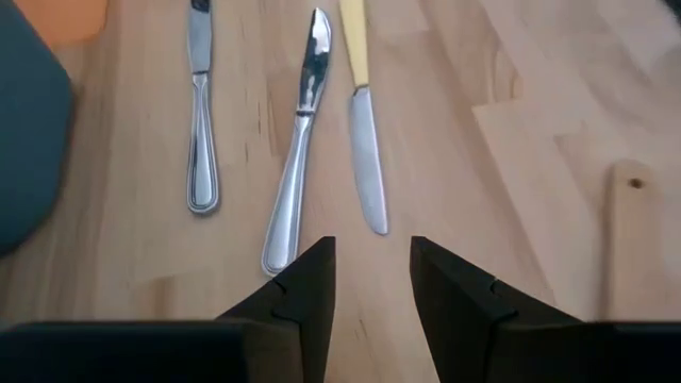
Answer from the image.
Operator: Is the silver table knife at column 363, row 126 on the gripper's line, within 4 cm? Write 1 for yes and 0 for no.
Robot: 1
